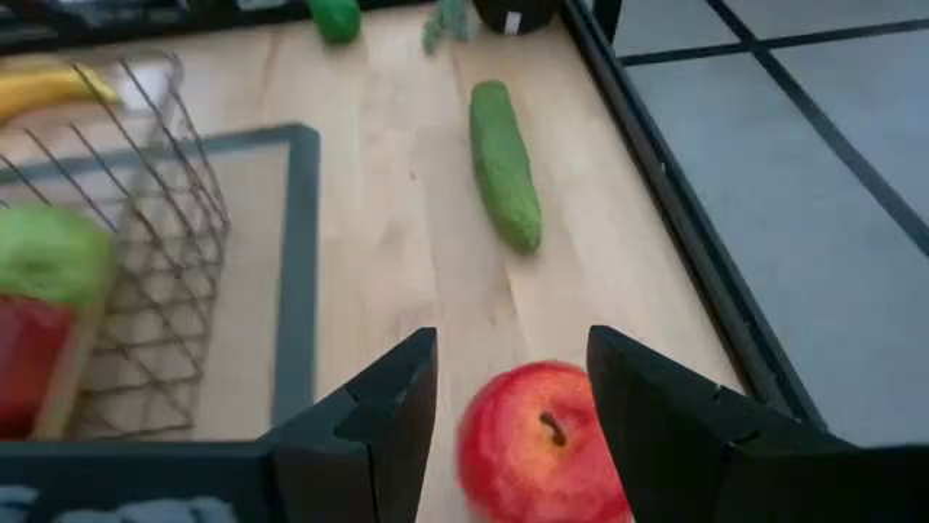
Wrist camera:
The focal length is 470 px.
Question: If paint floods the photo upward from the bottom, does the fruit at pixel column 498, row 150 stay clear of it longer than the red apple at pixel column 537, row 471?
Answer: Yes

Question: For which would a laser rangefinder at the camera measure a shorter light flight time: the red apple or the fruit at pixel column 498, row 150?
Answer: The red apple

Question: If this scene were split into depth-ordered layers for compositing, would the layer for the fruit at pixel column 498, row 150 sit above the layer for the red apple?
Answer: No

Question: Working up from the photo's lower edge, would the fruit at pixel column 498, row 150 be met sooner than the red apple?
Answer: No

